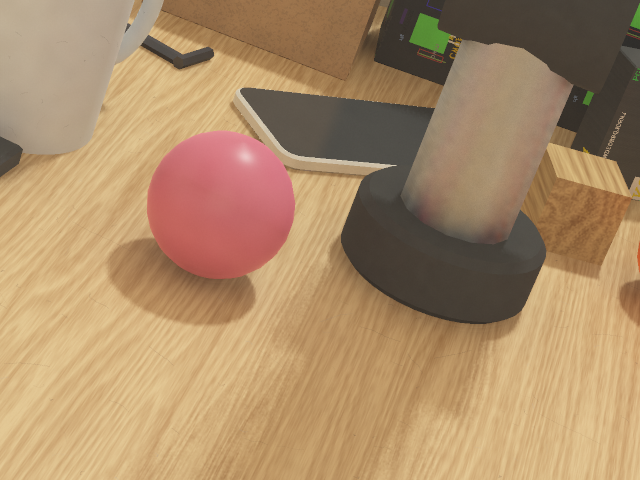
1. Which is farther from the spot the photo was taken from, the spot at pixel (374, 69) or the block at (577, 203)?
the spot at pixel (374, 69)
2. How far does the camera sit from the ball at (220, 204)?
0.868 m
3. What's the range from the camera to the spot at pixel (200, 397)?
0.820 m
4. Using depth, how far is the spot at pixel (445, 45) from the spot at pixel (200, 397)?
0.440 m
